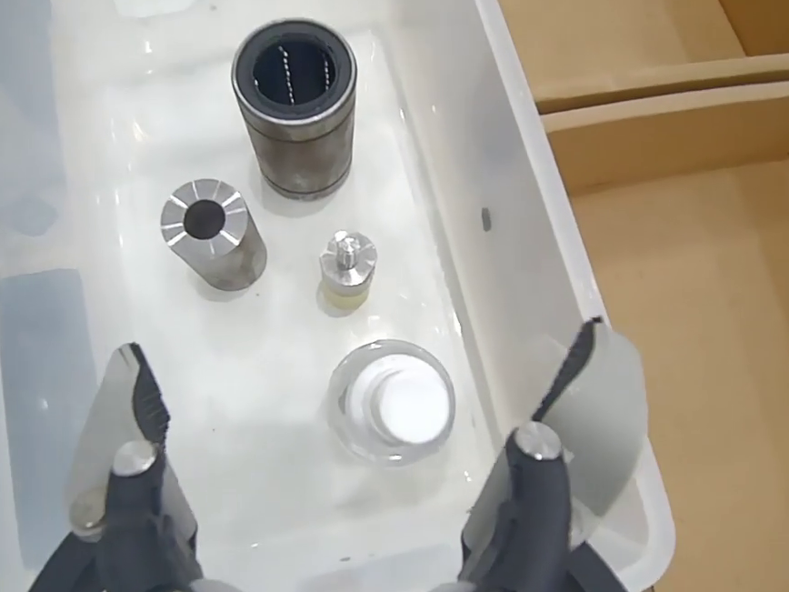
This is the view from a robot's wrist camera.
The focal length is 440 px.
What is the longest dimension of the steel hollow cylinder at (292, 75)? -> 79 millimetres
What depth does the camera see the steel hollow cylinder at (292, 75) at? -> 194 millimetres
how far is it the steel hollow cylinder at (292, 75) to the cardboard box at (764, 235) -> 277 millimetres
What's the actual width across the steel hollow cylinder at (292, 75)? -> 46 millimetres
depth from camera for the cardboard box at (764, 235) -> 237 millimetres
